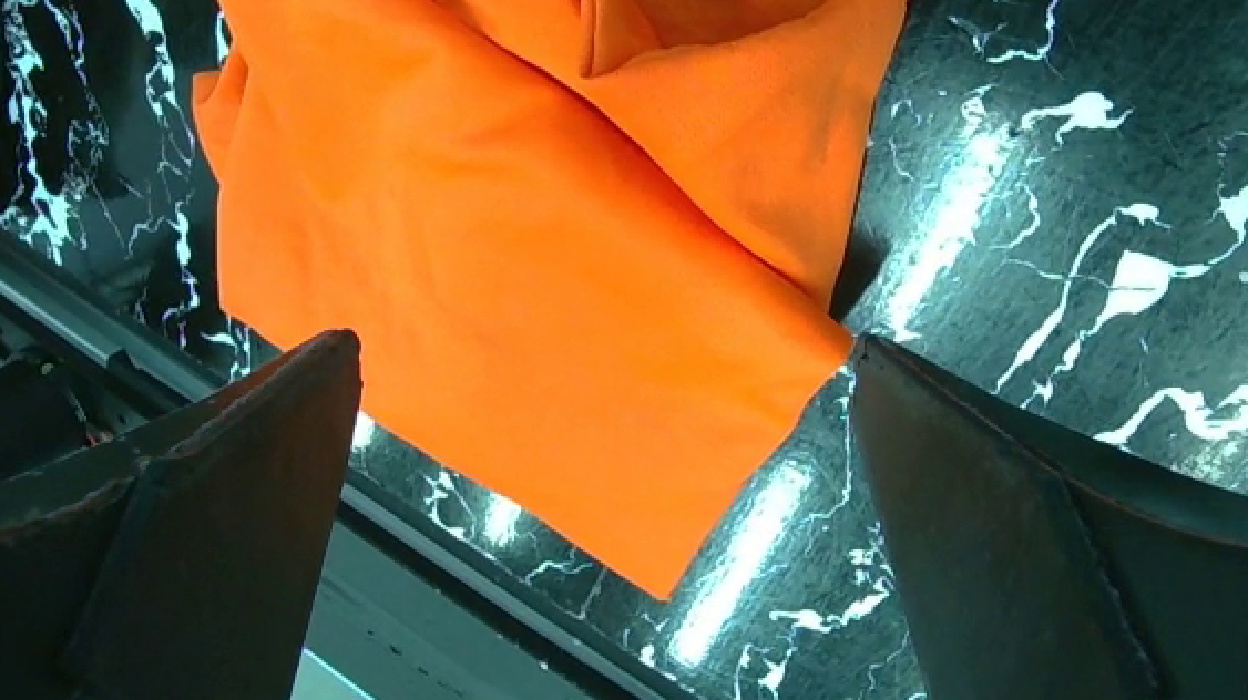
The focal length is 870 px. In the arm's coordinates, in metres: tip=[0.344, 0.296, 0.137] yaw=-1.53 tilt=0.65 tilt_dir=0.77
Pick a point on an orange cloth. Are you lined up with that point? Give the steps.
Orange cloth: at (515, 147)
Going straight down, the gripper lands at: (761, 191)
Offset right in the image: about -0.072 m
Offset up in the image: about 0.004 m
Image right, in the arm's axes = (cos(yaw), sin(yaw)) = (cos(-1.53), sin(-1.53)) = (0.041, -0.999)
Image up, in the arm's axes = (-sin(yaw), cos(yaw)) = (0.999, 0.041)
Move = offset right * image right + offset up * image up = -0.072 * (0.041, -0.999) + 0.004 * (0.999, 0.041) = (0.001, 0.072) m
Goal = tip + move = (0.344, 0.296) + (0.001, 0.072) = (0.345, 0.368) m
Distance to move = sqrt(0.001^2 + 0.072^2) = 0.072 m
Lined up (within 0.02 m)? 0.072 >= 0.02, so no
